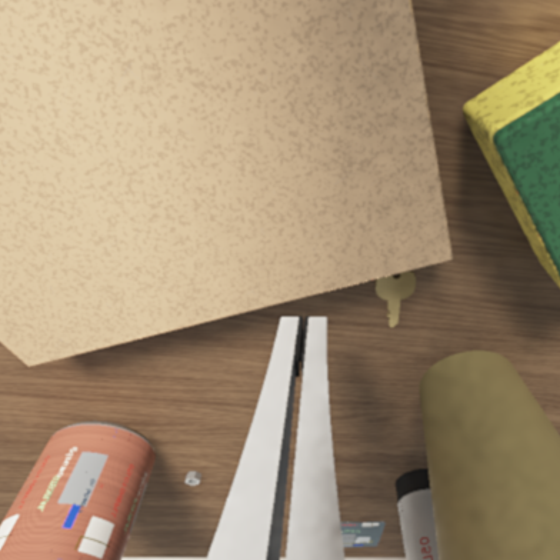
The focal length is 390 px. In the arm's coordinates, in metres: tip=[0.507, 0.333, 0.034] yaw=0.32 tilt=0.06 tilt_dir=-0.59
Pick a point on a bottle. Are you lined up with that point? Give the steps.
Bottle: pixel (417, 523)
Spot straight below the gripper: (306, 267)
Offset right in the image ≈ 0.071 m
Offset up in the image ≈ -0.222 m
Image right, in the arm's axes = (cos(yaw), sin(yaw)) = (cos(0.32), sin(0.32)) = (0.949, 0.315)
Image up, in the arm's axes = (-sin(yaw), cos(yaw)) = (-0.315, 0.949)
Move = offset right × image right + offset up × image up = 0.071 × (0.949, 0.315) + (-0.222) × (-0.315, 0.949) = (0.137, -0.188) m
Goal = tip + move = (0.507, 0.333) + (0.137, -0.188) = (0.644, 0.145) m
Length of the move = √(0.137² + (-0.188)²) = 0.233 m
Lined up (within 0.02 m)? 0.233 ≥ 0.02, so no
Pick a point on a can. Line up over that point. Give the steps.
Can: pixel (75, 505)
Spot straight below the gripper: (306, 267)
Offset right in the image ≈ -0.128 m
Offset up in the image ≈ -0.137 m
Image right, in the arm's axes = (cos(yaw), sin(yaw)) = (cos(0.32), sin(0.32)) = (0.949, 0.315)
Image up, in the arm's axes = (-sin(yaw), cos(yaw)) = (-0.315, 0.949)
Move = offset right × image right + offset up × image up = -0.128 × (0.949, 0.315) + (-0.137) × (-0.315, 0.949) = (-0.078, -0.170) m
Goal = tip + move = (0.507, 0.333) + (-0.078, -0.170) = (0.429, 0.163) m
Length of the move = √((-0.078)² + (-0.170)²) = 0.187 m
Lined up before the move (within 0.02 m)? 0.187 ≥ 0.02, so no
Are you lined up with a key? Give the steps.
Key: pixel (396, 292)
Spot straight below the gripper: (306, 267)
Offset right in the image ≈ 0.043 m
Offset up in the image ≈ -0.032 m
Image right, in the arm's axes = (cos(yaw), sin(yaw)) = (cos(0.32), sin(0.32)) = (0.949, 0.315)
Image up, in the arm's axes = (-sin(yaw), cos(yaw)) = (-0.315, 0.949)
Move = offset right × image right + offset up × image up = 0.043 × (0.949, 0.315) + (-0.032) × (-0.315, 0.949) = (0.051, -0.017) m
Goal = tip + move = (0.507, 0.333) + (0.051, -0.017) = (0.558, 0.316) m
Length of the move = √(0.051² + (-0.017)²) = 0.054 m
Lined up (within 0.02 m)? 0.054 ≥ 0.02, so no
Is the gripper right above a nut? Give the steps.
Nut: pixel (193, 477)
Spot straight below the gripper: (306, 267)
Offset right in the image ≈ -0.090 m
Offset up in the image ≈ -0.206 m
Image right, in the arm's axes = (cos(yaw), sin(yaw)) = (cos(0.32), sin(0.32)) = (0.949, 0.315)
Image up, in the arm's axes = (-sin(yaw), cos(yaw)) = (-0.315, 0.949)
Move = offset right × image right + offset up × image up = -0.090 × (0.949, 0.315) + (-0.206) × (-0.315, 0.949) = (-0.021, -0.224) m
Goal = tip + move = (0.507, 0.333) + (-0.021, -0.224) = (0.486, 0.109) m
Length of the move = √((-0.021)² + (-0.224)²) = 0.225 m
Lined up (within 0.02 m)? 0.225 ≥ 0.02, so no
